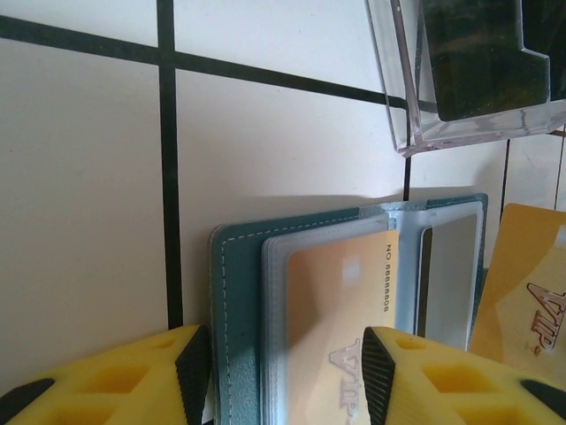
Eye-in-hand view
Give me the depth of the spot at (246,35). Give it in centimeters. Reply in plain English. The depth of the spot at (246,35) is 9.4 centimeters.
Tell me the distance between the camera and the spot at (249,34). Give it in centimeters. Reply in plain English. The image puts the spot at (249,34) at a depth of 9.4 centimeters.
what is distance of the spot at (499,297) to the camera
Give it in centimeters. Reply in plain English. The spot at (499,297) lies at roughly 16.9 centimeters from the camera.
